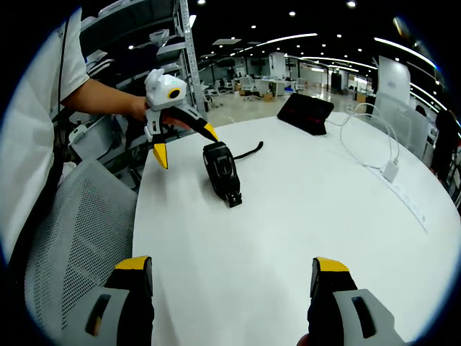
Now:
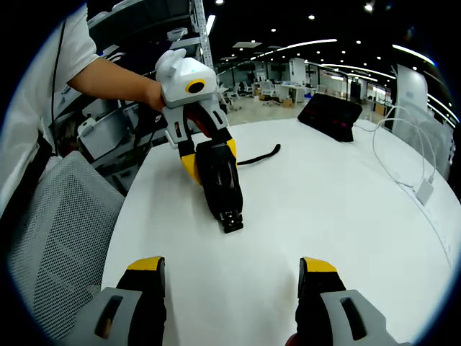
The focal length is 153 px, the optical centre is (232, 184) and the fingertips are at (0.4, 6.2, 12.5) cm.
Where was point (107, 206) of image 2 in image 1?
[124, 203]
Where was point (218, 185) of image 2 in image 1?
[224, 174]
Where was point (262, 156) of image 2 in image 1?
[248, 152]
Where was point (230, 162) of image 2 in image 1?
[230, 158]
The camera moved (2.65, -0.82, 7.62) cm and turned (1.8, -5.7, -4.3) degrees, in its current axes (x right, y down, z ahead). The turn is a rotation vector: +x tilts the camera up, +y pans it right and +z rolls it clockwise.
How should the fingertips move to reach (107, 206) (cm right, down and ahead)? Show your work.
In image 1: (124, 203)
Lens distortion: too large to triangulate
Depth by eye ≈ 21.9 cm
Right of the camera ≈ -23.8 cm
Down from the camera ≈ 4.3 cm
Offset = (right, down, depth) - fingertips = (-23.8, 4.3, 21.9) - (0.4, 6.2, 12.5) = (-24.2, -1.9, 9.4) cm
Between the fingers? no
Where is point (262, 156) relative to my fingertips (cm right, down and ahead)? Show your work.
In image 1: (248, 152)
Lens distortion: small
With the camera's turn undone = (248, 152) rotated by (-1.8, 5.7, 4.3) degrees = (266, 158)
Shift in x = 266 - 262 = 4 px, too small to triangulate
Depth by eye ≈ 29.2 cm
Right of the camera ≈ 6.0 cm
Down from the camera ≈ -5.5 cm
Offset = (right, down, depth) - fingertips = (6.0, -5.5, 29.2) - (0.4, 6.2, 12.5) = (5.6, -11.7, 16.7) cm
Between the fingers? no
